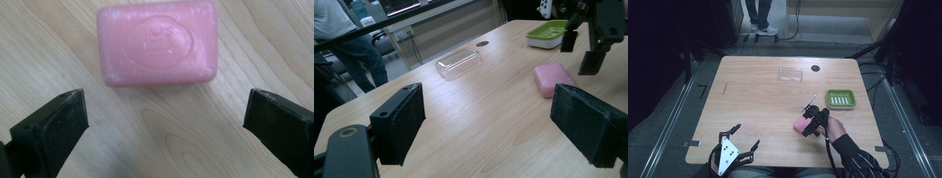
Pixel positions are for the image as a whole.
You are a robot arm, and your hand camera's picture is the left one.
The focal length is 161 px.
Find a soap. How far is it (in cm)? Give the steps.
Pixel: (157, 42)
Edges: (99, 47), (216, 40)
Apparent span = √((216 − 99)² + (47 − 40)²) = 117 px
Real span ≈ 6.7 cm
Depth = focal length × real span ÷ apparent span = 161 × 6.7 ÷ 117 = 9.2 cm
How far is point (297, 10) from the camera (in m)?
0.118
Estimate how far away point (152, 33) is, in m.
0.089
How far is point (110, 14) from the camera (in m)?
0.089
